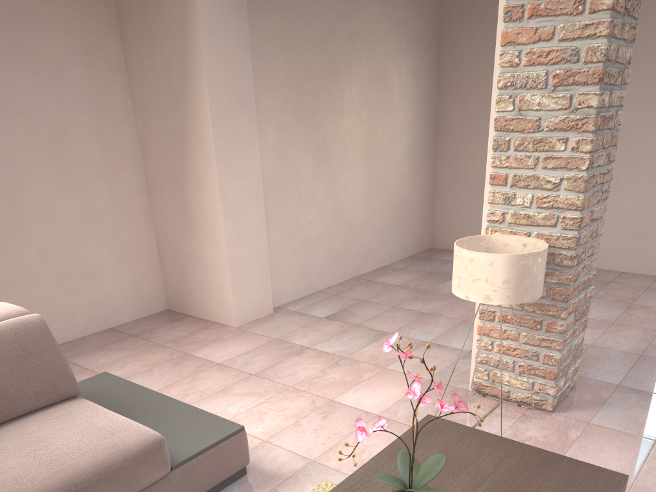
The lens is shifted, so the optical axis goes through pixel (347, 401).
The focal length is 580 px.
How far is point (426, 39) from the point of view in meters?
5.16

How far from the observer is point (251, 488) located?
236cm

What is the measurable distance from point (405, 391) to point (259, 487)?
1082mm

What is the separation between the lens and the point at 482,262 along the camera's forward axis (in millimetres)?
2335

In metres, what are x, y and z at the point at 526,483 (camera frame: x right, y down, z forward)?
(0.54, 0.25, 1.74)

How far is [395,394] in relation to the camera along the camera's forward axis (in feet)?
10.1

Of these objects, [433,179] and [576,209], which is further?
[433,179]

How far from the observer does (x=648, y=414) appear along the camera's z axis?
282 centimetres

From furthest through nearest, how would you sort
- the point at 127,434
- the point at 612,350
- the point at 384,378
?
the point at 612,350 > the point at 384,378 > the point at 127,434

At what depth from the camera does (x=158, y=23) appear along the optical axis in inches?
136

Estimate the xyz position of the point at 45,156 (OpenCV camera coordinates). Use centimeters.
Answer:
(-183, -148, 351)

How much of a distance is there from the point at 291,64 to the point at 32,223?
202cm

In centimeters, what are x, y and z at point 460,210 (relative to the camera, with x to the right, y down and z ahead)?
(114, -191, 583)

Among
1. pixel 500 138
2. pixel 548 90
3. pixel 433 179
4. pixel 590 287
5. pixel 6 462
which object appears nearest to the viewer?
pixel 6 462

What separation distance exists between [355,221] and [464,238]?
8.50 ft

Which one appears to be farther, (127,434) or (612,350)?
(612,350)

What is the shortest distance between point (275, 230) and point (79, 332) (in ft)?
5.09

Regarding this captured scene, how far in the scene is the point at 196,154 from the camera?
3.67 meters

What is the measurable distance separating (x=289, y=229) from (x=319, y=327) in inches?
35.0

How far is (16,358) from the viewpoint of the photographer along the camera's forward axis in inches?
83.3

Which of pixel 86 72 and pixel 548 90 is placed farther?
pixel 86 72

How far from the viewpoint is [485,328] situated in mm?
2896

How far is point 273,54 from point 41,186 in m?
1.72
